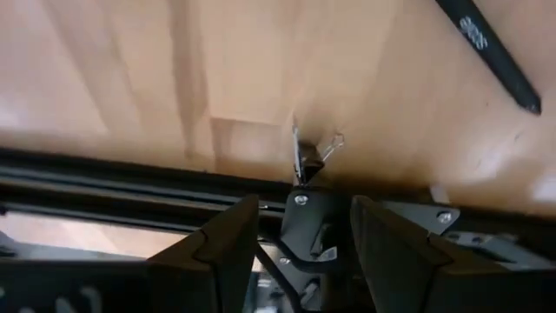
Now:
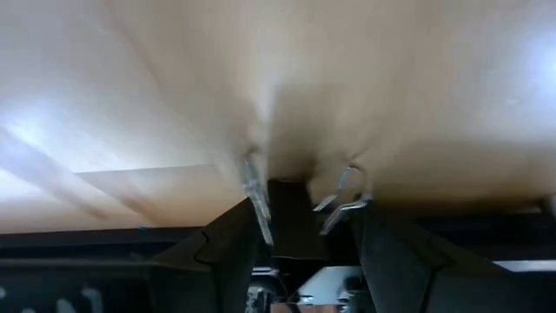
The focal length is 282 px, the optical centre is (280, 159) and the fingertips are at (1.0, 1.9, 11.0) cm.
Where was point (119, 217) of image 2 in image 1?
[200, 160]
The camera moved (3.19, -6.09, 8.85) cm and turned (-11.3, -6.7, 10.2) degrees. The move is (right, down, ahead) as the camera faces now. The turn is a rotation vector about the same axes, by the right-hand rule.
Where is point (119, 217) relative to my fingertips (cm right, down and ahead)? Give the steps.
In image 1: (200, 160)
Lens distortion: small
Without the rotation = (200, 160) rotated by (11.3, 6.7, -10.2) degrees = (230, 116)
Shift in x = 230 - 119 = 111 px
Pixels from centre = 230 - 280 = -50 px
Depth = (focal length * move right - pixels from centre * move ahead) / shift = (282 * 3.19 - (-50) * 8.85) / 111 = (899.58 - (-442.5)) / 111 = 1342.08 / 111 = 12.1 cm
Right of the camera = (x - centre x) * depth / focal length = (119 - 280) * 12.1 / 282 = -6.9 cm
Down from the camera = (y - centre y) * depth / focal length = (217 - 159) * 12.1 / 282 = 2.5 cm
From the fingertips = (right, down, depth) - fingertips = (-6.9, 2.5, 12.1) - (1.0, 1.9, 11.0) = (-7.9, 0.6, 1.1) cm
Between the fingers? no
